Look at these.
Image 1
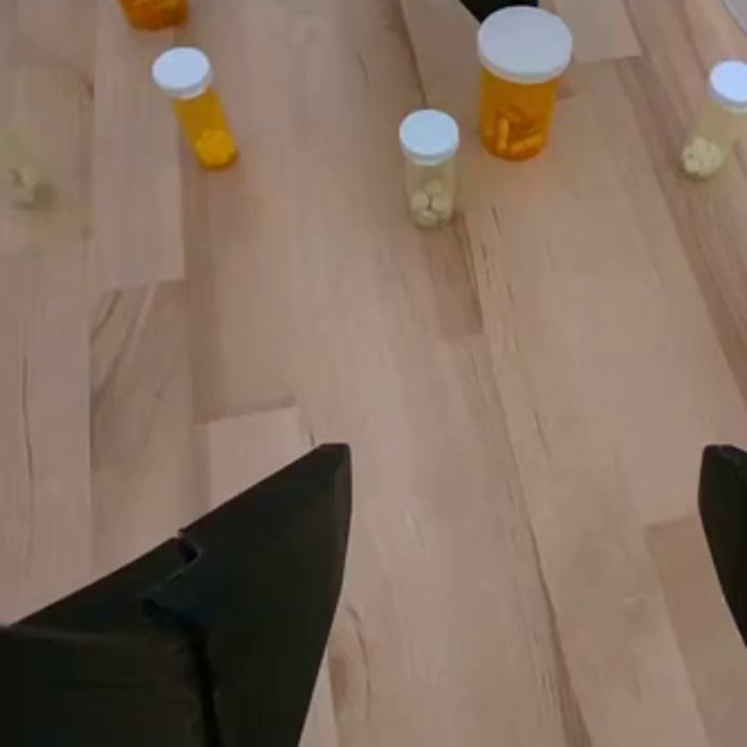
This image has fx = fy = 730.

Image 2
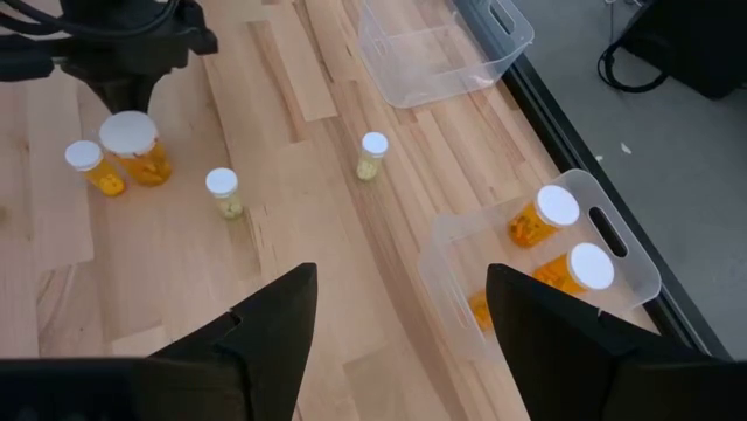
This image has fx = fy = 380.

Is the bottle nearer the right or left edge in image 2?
Left.
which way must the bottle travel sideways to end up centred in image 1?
Right.
